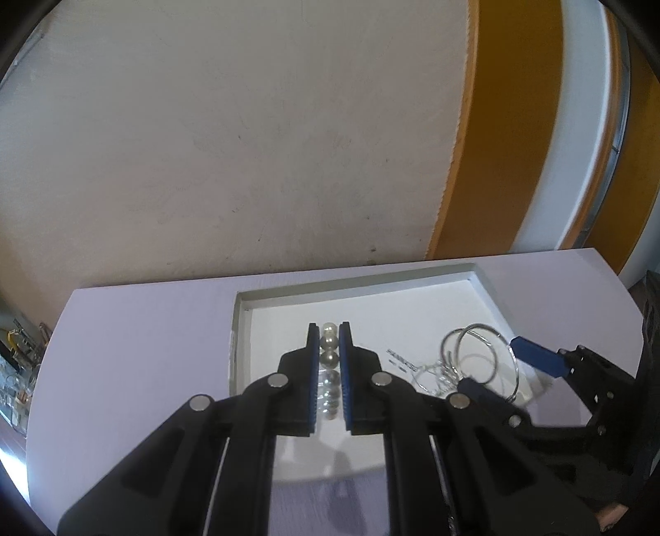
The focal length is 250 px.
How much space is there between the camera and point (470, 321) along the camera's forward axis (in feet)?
0.86

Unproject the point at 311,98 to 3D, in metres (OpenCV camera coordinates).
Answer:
(-0.017, -0.162, 0.198)

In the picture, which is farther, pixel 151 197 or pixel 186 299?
pixel 186 299

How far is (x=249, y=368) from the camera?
222 mm

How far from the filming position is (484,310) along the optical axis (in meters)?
0.27

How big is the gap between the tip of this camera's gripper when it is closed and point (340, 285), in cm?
15.0

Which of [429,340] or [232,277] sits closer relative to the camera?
[429,340]

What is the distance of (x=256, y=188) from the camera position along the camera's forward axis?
0.26 m

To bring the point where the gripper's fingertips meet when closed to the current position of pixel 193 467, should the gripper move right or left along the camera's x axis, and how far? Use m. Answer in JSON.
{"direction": "left", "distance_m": 0.032}

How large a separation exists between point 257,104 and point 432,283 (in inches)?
11.11

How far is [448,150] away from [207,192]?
27.8 centimetres

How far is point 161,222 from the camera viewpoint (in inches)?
10.31

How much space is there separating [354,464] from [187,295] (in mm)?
269

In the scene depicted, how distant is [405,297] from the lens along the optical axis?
0.29 metres

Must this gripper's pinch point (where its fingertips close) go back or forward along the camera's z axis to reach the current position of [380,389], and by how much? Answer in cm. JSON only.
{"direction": "back", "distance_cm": 5.9}

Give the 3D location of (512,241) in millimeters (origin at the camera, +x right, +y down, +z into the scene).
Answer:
(304, -49, 340)

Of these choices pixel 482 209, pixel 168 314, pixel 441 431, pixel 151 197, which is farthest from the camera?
pixel 482 209

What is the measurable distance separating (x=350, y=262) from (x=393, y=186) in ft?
0.40

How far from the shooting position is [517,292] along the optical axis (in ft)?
0.97

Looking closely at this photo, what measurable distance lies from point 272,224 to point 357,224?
0.10 metres

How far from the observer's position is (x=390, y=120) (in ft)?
0.72

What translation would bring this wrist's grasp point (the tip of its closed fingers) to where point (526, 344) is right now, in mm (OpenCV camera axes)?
(157, 23, 19)

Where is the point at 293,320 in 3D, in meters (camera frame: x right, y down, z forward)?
(-0.038, 0.053, 0.264)

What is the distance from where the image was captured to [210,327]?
0.26m

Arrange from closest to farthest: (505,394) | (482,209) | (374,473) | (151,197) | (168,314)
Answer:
(374,473) < (505,394) < (151,197) < (168,314) < (482,209)

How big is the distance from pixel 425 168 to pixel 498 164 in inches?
4.04

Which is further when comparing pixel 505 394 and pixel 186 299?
pixel 186 299
